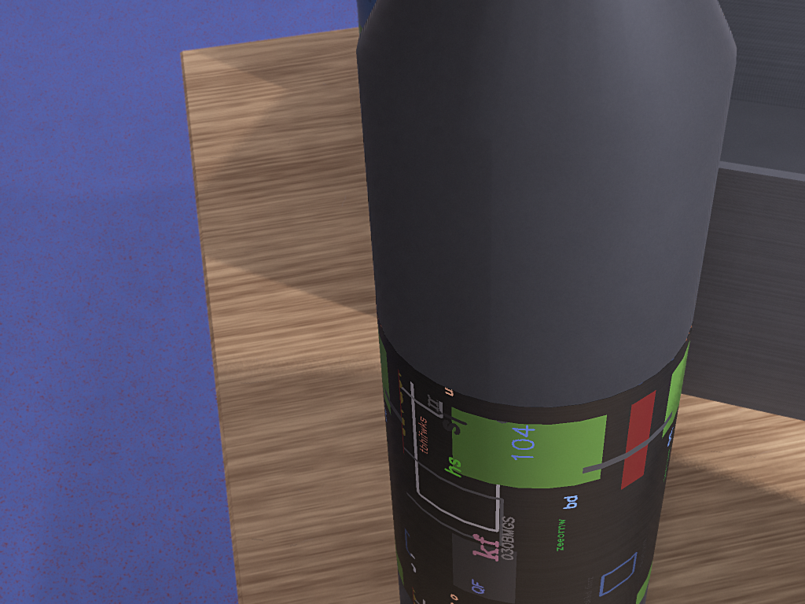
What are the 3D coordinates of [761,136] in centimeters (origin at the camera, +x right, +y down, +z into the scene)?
(20.8, -9.6, 64.0)

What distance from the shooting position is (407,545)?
1.152ft

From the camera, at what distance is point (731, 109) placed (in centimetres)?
66.4

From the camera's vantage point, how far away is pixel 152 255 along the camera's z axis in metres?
1.792

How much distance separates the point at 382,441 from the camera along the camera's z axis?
47.8 centimetres

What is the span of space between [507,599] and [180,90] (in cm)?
198.9

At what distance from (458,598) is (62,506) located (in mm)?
1166

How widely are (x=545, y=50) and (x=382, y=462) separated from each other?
0.907 feet

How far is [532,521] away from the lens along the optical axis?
30.6 centimetres

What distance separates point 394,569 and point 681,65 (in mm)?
257

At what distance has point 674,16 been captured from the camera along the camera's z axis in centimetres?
22.8

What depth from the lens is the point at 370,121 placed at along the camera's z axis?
0.836 feet

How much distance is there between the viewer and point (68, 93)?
220.4 cm

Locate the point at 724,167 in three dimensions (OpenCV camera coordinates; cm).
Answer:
(12.0, -5.0, 41.4)

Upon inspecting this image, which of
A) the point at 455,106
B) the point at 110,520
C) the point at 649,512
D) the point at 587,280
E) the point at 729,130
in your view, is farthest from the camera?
the point at 110,520

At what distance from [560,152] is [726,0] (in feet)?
1.504

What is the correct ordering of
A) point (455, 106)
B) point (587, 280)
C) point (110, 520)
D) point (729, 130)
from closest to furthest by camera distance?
point (455, 106) < point (587, 280) < point (729, 130) < point (110, 520)

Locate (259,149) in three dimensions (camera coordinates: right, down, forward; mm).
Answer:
(-86, -91, 660)

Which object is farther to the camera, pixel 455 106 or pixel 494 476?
pixel 494 476

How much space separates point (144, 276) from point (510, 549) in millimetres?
1505

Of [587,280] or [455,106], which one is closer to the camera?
[455,106]

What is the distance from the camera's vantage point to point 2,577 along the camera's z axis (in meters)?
1.325

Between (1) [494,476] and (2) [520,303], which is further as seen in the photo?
(1) [494,476]
